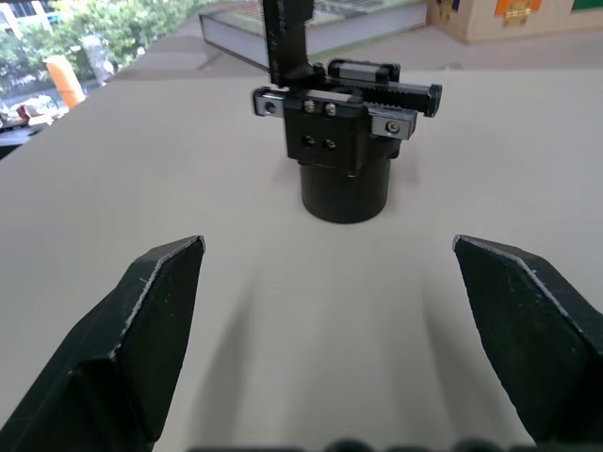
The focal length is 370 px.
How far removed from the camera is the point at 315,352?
137 millimetres

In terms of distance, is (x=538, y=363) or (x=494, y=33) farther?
(x=494, y=33)

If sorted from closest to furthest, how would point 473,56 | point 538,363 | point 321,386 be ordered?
1. point 538,363
2. point 321,386
3. point 473,56

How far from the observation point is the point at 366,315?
5.76 inches

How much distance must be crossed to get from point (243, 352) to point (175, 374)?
0.065 meters

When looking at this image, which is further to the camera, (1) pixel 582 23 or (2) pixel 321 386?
(1) pixel 582 23

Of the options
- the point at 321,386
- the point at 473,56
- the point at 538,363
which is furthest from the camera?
the point at 473,56

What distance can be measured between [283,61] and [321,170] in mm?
53

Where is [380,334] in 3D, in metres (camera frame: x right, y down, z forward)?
(0.030, 0.042, 0.140)

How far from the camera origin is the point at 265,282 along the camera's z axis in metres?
0.168

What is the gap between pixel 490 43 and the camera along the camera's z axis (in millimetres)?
401

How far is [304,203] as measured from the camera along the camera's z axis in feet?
0.681

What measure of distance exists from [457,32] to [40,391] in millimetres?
487

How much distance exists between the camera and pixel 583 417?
6.1 cm

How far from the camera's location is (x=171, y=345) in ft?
0.250

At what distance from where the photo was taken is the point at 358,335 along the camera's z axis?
14.0 centimetres

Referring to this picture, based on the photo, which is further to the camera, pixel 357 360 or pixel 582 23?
pixel 582 23

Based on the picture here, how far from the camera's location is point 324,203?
19.1cm

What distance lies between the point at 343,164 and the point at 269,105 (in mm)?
47

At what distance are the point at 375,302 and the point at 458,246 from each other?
0.056 m

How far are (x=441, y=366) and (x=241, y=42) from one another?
1.352 feet

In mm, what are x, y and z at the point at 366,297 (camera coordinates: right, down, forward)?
(27, 30, 153)

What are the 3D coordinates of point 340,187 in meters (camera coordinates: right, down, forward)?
(0.019, -0.017, 0.181)
